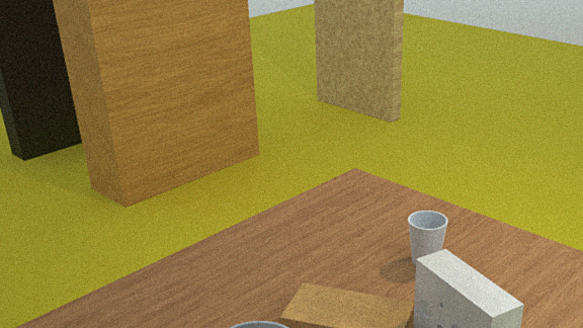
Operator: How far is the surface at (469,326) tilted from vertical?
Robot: 1°.
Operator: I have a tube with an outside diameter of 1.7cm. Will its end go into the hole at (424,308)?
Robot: Yes.
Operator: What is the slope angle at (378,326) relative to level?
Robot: 0°.
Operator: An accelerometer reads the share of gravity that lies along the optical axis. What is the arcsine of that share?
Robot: 24°.
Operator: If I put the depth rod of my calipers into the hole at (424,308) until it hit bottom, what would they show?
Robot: 0.4cm.
